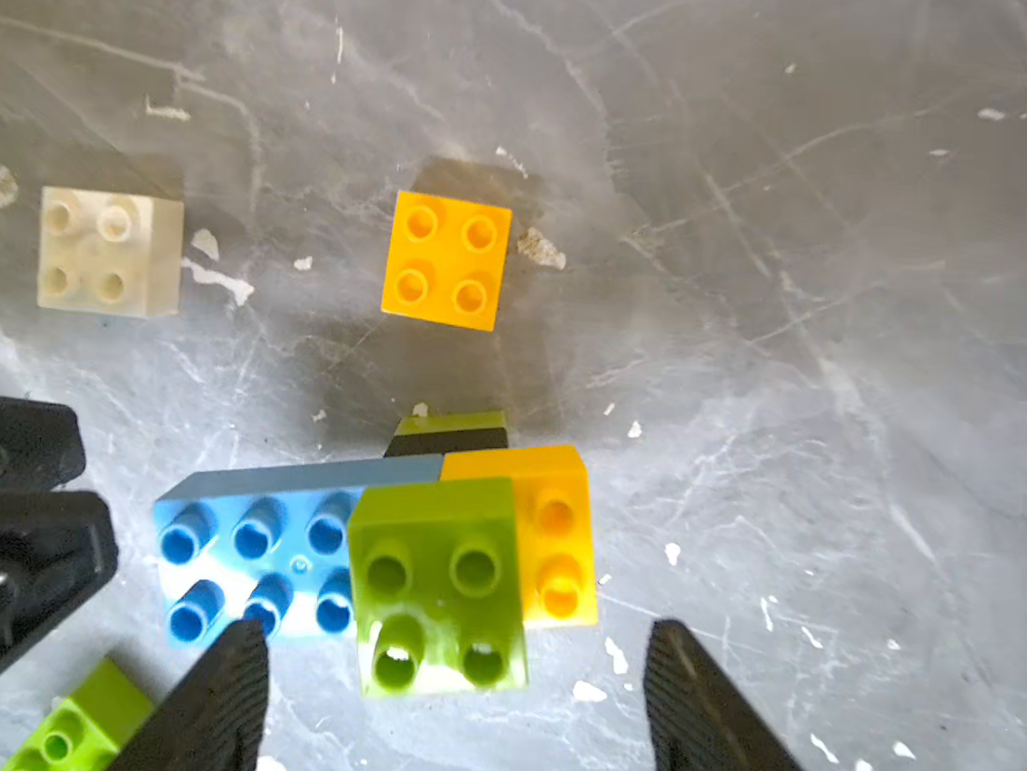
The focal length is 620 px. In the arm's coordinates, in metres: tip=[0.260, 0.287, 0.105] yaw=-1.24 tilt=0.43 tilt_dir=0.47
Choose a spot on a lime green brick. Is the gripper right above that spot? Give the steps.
Lime green brick: at (433, 535)
Going straight down, the gripper lands at: (457, 592)
Error right in the picture ~ -0.004 m
Error up in the picture ~ 0.010 m
Picture right, in the arm's axes = (cos(yaw), sin(yaw)) = (cos(-1.24), sin(-1.24)) = (0.325, -0.946)
Picture up, in the arm's axes = (-sin(yaw), cos(yaw)) = (0.946, 0.325)
Move = error right * picture right + error up * picture up = -0.004 * (0.325, -0.946) + 0.010 * (0.946, 0.325) = (0.008, 0.007) m
New position = tip + move = (0.260, 0.287) + (0.008, 0.007) = (0.268, 0.294) m
Distance to move = sqrt(0.008**2 + 0.007**2) = 0.011 m
Lined up (within 0.02 m)? 0.011 < 0.02, so yes
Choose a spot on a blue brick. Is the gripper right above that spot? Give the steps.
Blue brick: at (252, 528)
Going straight down, the gripper lands at: (457, 592)
Error right in the picture ~ -0.046 m
Error up in the picture ~ 0.002 m
Picture right, in the arm's axes = (cos(yaw), sin(yaw)) = (cos(-1.24), sin(-1.24)) = (0.325, -0.946)
Picture up, in the arm's axes = (-sin(yaw), cos(yaw)) = (0.946, 0.325)
Move = error right * picture right + error up * picture up = -0.046 * (0.325, -0.946) + 0.002 * (0.946, 0.325) = (-0.013, 0.044) m
New position = tip + move = (0.260, 0.287) + (-0.013, 0.044) = (0.247, 0.331) m
Distance to move = sqrt((-0.013)**2 + 0.044**2) = 0.046 m
Lined up (within 0.02 m)? 0.046 >= 0.02, so no
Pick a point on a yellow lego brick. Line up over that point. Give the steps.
Yellow lego brick: at (451, 236)
Going straight down, the gripper lands at: (457, 592)
Error right in the picture ~ -0.005 m
Error up in the picture ~ 0.063 m
Picture right, in the arm's axes = (cos(yaw), sin(yaw)) = (cos(-1.24), sin(-1.24)) = (0.325, -0.946)
Picture up, in the arm's axes = (-sin(yaw), cos(yaw)) = (0.946, 0.325)
Move = error right * picture right + error up * picture up = -0.005 * (0.325, -0.946) + 0.063 * (0.946, 0.325) = (0.058, 0.025) m
New position = tip + move = (0.260, 0.287) + (0.058, 0.025) = (0.318, 0.312) m
Distance to move = sqrt(0.058**2 + 0.025**2) = 0.063 m
Lined up to begin with (within 0.02 m)? 0.063 >= 0.02, so no
